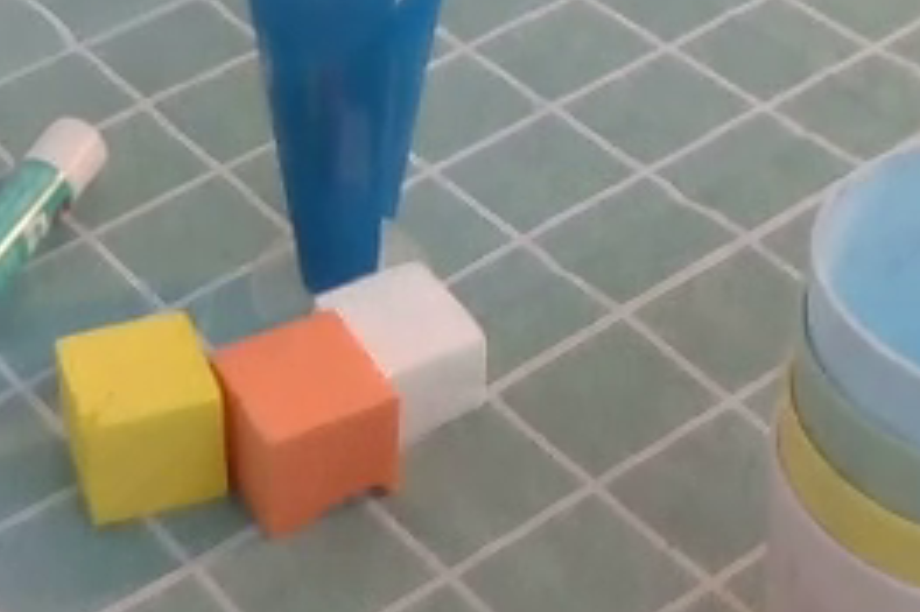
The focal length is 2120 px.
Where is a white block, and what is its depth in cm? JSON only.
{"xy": [421, 333], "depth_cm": 53.3}
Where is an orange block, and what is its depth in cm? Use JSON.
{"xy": [313, 403], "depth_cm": 50.7}
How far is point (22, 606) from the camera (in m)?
0.511
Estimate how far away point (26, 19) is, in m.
0.692
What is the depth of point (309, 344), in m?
0.522
